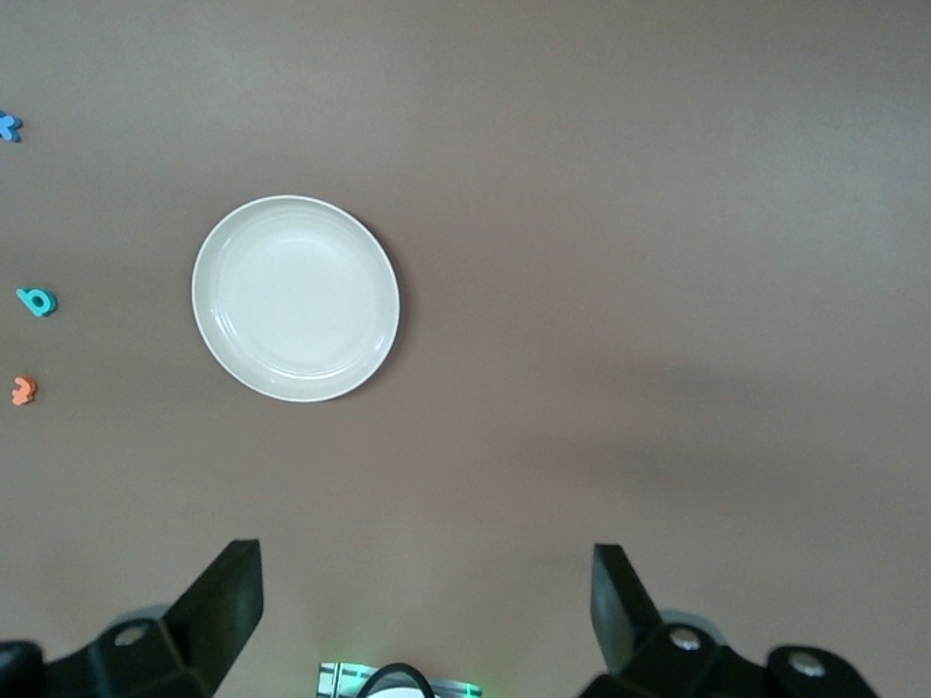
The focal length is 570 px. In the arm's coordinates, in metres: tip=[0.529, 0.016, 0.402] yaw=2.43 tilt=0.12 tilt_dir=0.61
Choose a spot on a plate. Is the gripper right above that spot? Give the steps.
Plate: pixel (296, 298)
Where the gripper would land: (466, 317)
Gap right in the picture ≈ -0.167 m
Gap up in the picture ≈ 0.021 m
Picture right, in the arm's axes = (cos(yaw), sin(yaw)) = (cos(2.43), sin(2.43)) = (-0.757, 0.653)
Picture up, in the arm's axes = (-sin(yaw), cos(yaw)) = (-0.653, -0.757)
Move = gap right · picture right + gap up · picture up = -0.167 · (-0.757, 0.653) + 0.021 · (-0.653, -0.757) = (0.113, -0.125) m
New position = tip + move = (0.529, 0.016) + (0.113, -0.125) = (0.642, -0.109) m
Length of the move = √(0.113² + (-0.125)²) = 0.169 m
Lined up (within 0.02 m)? 0.169 ≥ 0.02, so no
